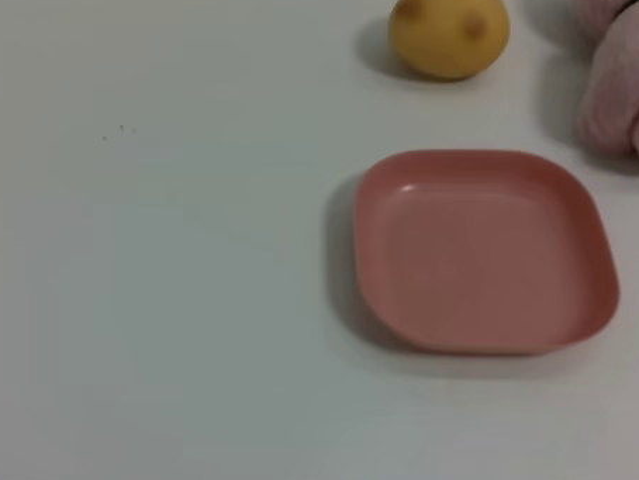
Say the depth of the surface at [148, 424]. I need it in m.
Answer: Approx. 0.38 metres.
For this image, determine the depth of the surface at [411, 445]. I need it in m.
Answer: Approx. 0.39 metres.
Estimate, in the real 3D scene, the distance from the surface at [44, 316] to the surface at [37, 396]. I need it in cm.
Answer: Approx. 5 centimetres.
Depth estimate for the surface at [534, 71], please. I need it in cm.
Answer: Approx. 58 centimetres.
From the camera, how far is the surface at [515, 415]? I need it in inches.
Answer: Approx. 16 inches.
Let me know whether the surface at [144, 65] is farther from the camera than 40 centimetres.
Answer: Yes.
